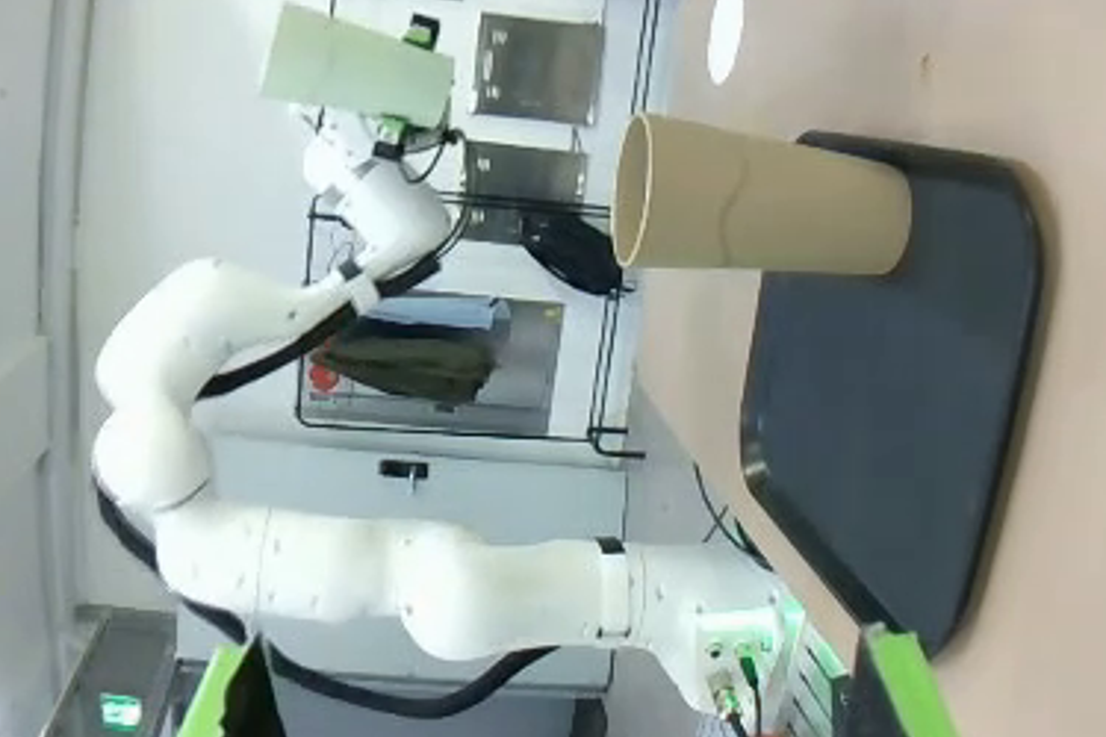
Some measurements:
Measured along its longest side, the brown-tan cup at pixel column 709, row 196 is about 17 centimetres.
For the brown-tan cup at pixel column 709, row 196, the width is 7 centimetres.
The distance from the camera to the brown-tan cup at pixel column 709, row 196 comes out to 55 centimetres.
